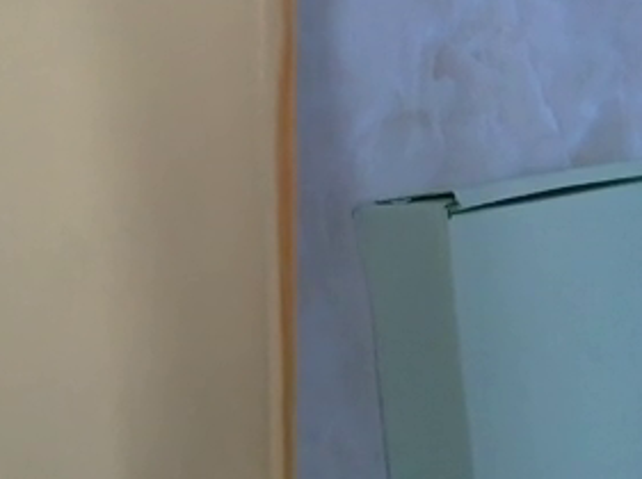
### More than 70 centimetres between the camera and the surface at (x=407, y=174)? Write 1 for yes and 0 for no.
0

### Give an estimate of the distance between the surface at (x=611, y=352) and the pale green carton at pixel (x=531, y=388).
about 3.9 centimetres

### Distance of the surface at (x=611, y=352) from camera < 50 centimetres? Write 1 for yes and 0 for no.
1

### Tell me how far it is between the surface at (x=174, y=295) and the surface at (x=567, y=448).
about 21.1 centimetres

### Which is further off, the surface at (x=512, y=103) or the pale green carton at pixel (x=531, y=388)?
the surface at (x=512, y=103)

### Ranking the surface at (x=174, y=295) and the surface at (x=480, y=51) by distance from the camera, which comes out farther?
the surface at (x=480, y=51)

